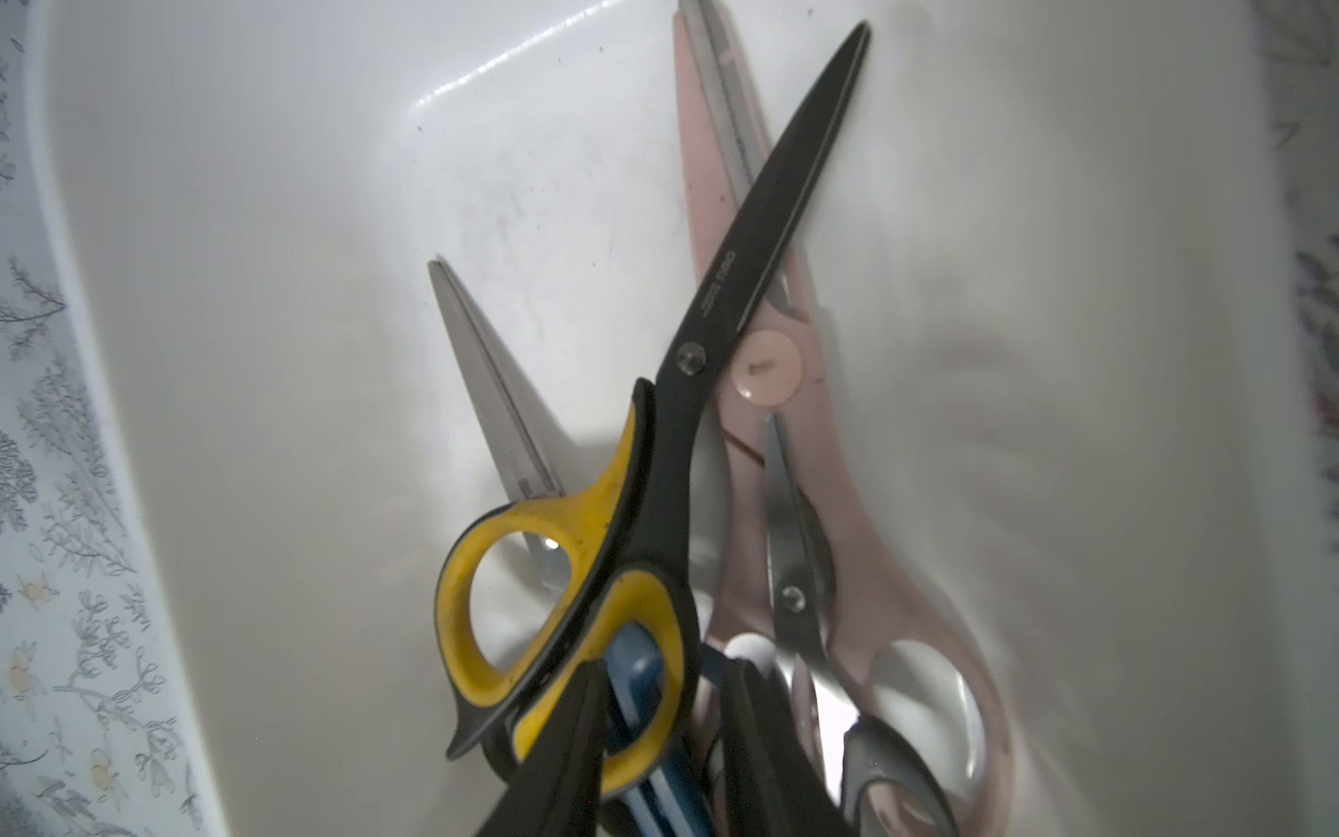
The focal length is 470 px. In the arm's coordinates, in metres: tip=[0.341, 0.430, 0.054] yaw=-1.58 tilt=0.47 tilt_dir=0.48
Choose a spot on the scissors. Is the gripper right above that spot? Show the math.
Scissors: at (621, 527)
Where the gripper would land: (671, 671)
Error right in the picture ≈ -0.012 m
Error up in the picture ≈ 0.028 m
Picture right, in the arm's axes = (cos(yaw), sin(yaw)) = (cos(-1.58), sin(-1.58)) = (-0.009, -1.000)
Picture up, in the arm's axes = (-sin(yaw), cos(yaw)) = (1.000, -0.009)
Move = error right × picture right + error up × picture up = -0.012 × (-0.009, -1.000) + 0.028 × (1.000, -0.009) = (0.028, 0.012) m
Target = tip + move = (0.341, 0.430) + (0.028, 0.012) = (0.369, 0.442) m
Length of the move = √(0.028² + 0.012²) = 0.030 m
Lined up (within 0.02 m)? 0.030 ≥ 0.02, so no
